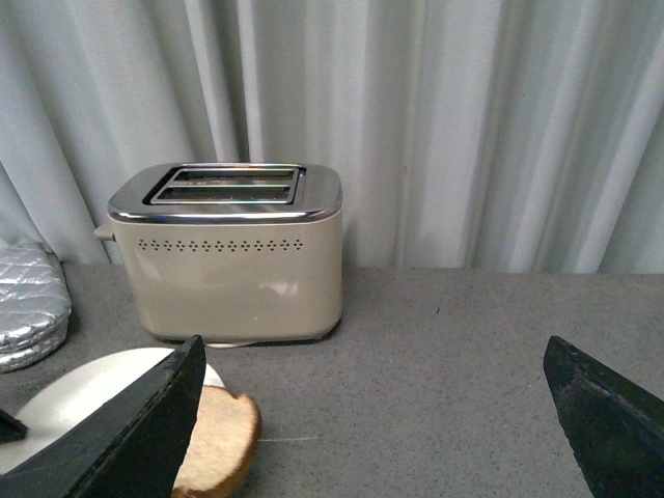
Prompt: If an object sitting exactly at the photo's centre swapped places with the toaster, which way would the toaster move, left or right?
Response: right

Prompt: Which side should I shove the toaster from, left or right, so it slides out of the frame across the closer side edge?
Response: right

